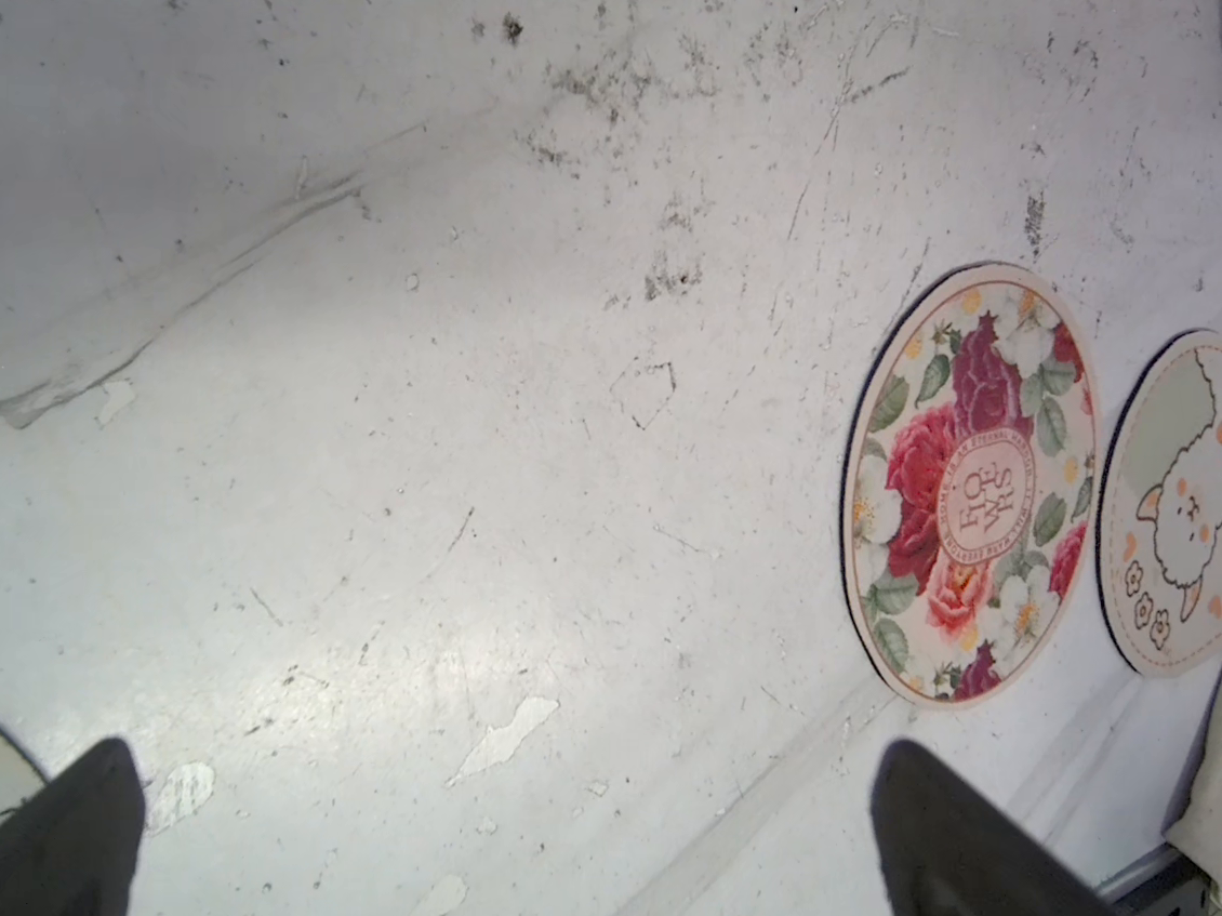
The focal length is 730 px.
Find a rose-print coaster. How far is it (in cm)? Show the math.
Location: (970, 470)
Opposite edges: (941, 704), (997, 265)
Size in the image = √((997 − 941)² + (704 − 265)²) = 443 px
Real size ≈ 17.7 cm
Depth = focal length × real size ÷ size in the image = 730 × 17.7 ÷ 443 = 29.2 cm
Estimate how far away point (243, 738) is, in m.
0.186
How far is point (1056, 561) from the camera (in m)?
0.344
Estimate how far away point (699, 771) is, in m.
0.255
